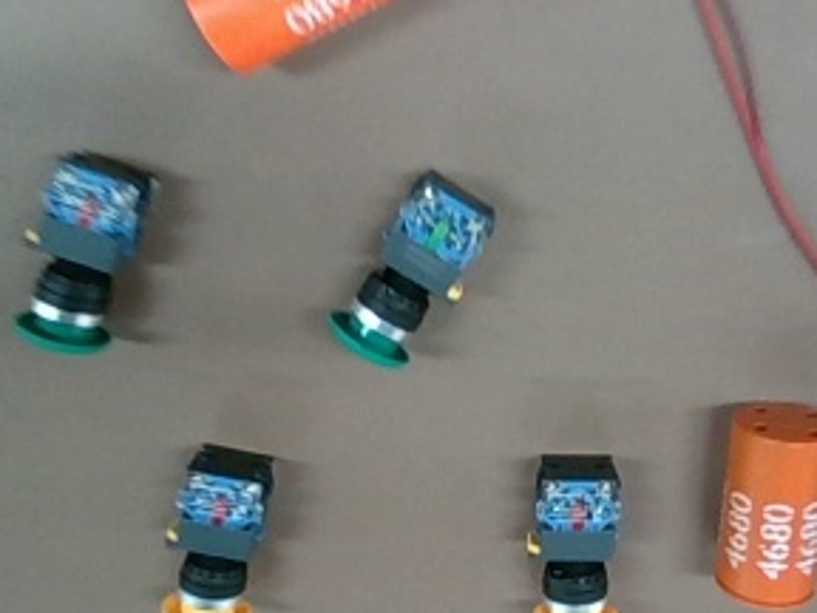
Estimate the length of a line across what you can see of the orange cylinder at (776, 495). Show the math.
Physical size ≈ 8.6 cm
Edges: (763, 605), (788, 405)
Apparent size = √((788 - 763)² + (605 - 405)²) = 202 px
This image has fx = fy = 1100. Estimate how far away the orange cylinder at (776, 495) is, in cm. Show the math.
Distance from the camera = focal length × physical size / apparent size = 1100 × 8.6 / 202 = 46.8 cm
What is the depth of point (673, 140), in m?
0.461
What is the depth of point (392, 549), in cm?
51.1
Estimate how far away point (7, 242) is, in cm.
46.8
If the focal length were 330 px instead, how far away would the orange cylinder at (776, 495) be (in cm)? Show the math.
Distance from the camera = focal length × physical size / apparent size = 330 × 8.6 / 202 = 14.0 cm
